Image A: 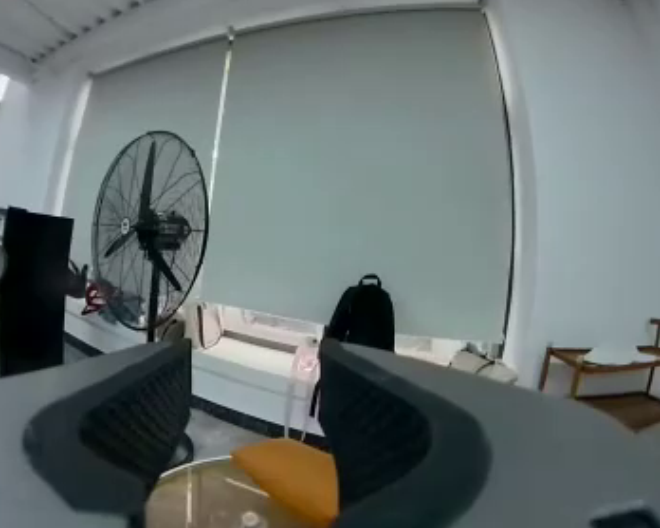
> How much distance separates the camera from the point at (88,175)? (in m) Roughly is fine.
1.7 m
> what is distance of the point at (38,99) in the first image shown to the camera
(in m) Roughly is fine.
1.6 m
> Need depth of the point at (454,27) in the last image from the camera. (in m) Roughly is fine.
1.3 m
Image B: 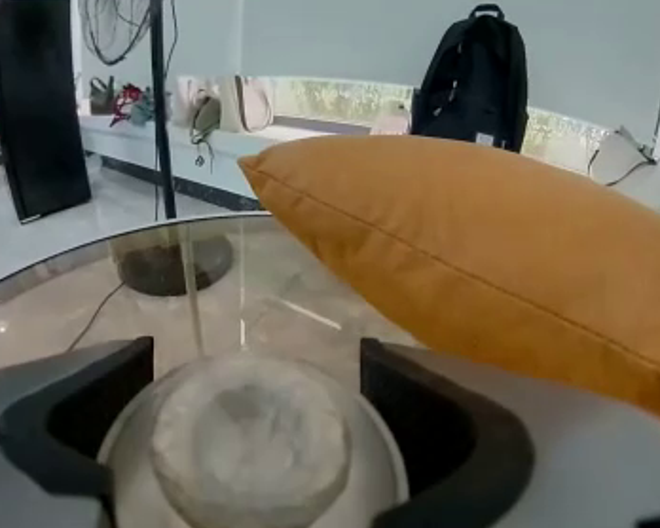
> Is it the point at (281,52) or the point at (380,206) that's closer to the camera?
the point at (380,206)
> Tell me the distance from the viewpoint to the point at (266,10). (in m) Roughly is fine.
0.8 m
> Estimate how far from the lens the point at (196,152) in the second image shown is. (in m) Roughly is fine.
1.1 m
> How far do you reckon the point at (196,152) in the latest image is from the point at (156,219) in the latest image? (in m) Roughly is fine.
0.3 m
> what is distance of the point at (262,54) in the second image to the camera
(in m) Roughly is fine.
0.9 m
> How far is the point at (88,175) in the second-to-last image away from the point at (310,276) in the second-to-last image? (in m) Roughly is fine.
2.0 m
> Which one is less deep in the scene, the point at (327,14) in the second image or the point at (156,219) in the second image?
the point at (327,14) in the second image
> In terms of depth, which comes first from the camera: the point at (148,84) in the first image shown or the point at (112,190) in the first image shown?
the point at (112,190) in the first image shown
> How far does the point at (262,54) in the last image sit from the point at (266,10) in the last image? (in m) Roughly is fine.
0.2 m
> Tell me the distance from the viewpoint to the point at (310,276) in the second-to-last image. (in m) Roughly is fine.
1.5 m
